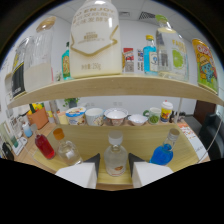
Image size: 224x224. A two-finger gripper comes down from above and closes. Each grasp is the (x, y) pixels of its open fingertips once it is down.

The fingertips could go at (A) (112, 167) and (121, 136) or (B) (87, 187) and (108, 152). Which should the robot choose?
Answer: A

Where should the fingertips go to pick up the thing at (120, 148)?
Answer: [[96, 154], [135, 147]]

